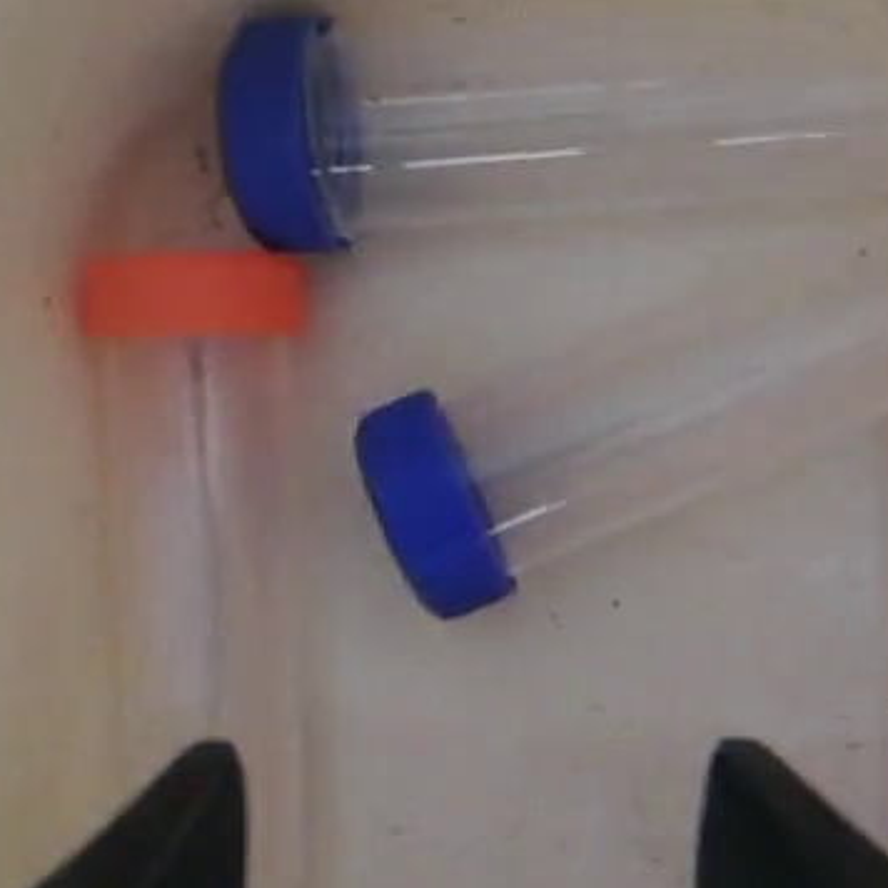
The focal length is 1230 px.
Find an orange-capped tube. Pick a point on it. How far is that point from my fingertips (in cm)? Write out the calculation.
Where the fingertips would meet: pixel (477, 831), depth: about 12.0 cm
Orange-capped tube: pixel (188, 293), depth: about 19.1 cm
Forward = object depth - fingertip depth = 19.1 - 12.0 = 7.1 cm
Right of the fingertips: about -4.5 cm
Down from the fingertips: about -6.5 cm
Distance = sqrt(forward^2 + right^2 + down^2) = sqrt(7.1^2 + (-4.5)^2 + (-6.5)^2) = 10.6 cm
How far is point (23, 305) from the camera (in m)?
0.180
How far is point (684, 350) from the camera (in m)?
0.200
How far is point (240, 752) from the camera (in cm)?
21.3
